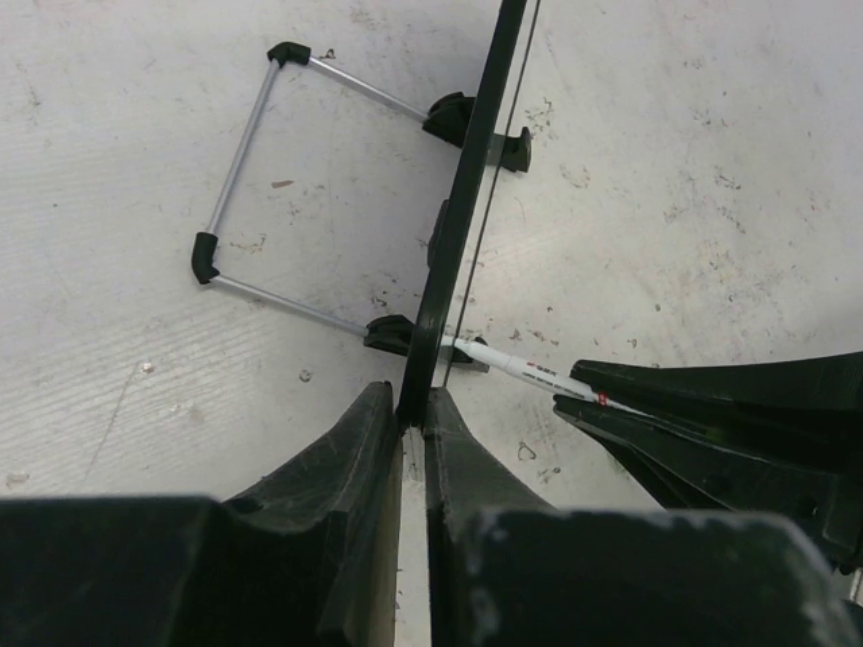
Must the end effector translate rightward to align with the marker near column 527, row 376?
yes
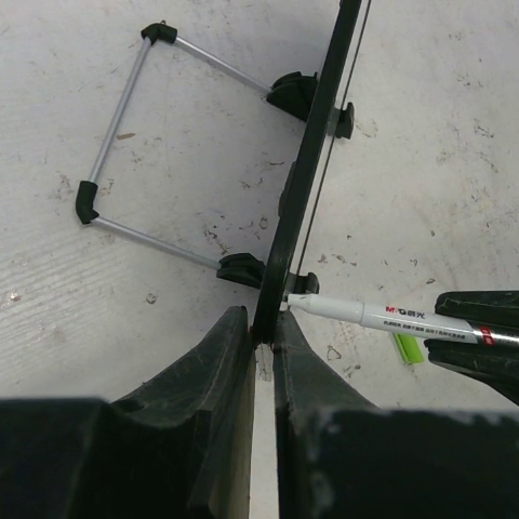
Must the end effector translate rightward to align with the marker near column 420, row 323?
yes
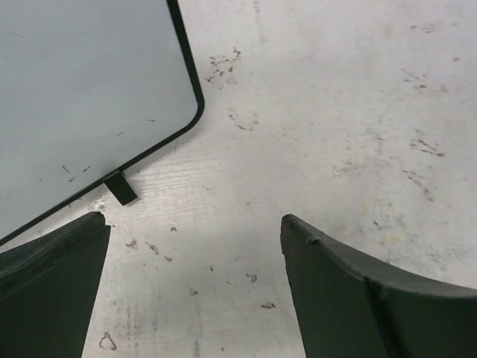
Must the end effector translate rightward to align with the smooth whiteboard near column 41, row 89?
no
